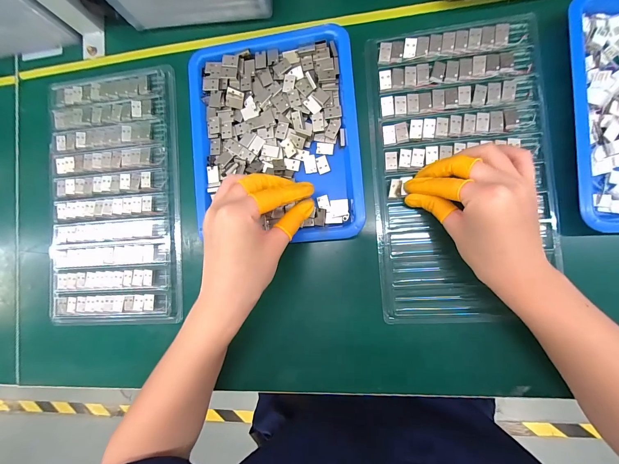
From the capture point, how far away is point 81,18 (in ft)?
1.12

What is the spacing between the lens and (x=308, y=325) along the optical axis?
0.33m

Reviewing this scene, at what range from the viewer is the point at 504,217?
0.21m

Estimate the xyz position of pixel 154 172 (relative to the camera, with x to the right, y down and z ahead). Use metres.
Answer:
(-0.180, -0.069, 0.338)

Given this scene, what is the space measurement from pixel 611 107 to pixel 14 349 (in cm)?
70.3

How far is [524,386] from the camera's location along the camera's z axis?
27.5 centimetres

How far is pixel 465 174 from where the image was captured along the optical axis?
0.24 m

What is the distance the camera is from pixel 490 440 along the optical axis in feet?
0.93

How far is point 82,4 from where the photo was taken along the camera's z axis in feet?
1.07

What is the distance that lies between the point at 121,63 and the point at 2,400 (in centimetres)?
175.9

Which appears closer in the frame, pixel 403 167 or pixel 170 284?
pixel 403 167

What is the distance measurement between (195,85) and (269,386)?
0.33m

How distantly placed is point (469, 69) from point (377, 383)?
0.33 m

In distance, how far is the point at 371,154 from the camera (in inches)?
12.09

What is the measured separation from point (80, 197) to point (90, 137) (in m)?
0.07

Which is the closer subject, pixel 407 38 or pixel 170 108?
pixel 407 38

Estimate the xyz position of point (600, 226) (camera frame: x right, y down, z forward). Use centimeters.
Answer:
(25.0, -0.4, 25.0)

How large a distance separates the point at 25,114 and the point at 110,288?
265mm

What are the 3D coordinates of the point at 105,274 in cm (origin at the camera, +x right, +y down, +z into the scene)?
(-23.9, 4.9, 34.1)

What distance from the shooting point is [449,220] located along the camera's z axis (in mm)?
255

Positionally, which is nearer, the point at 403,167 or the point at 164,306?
the point at 403,167
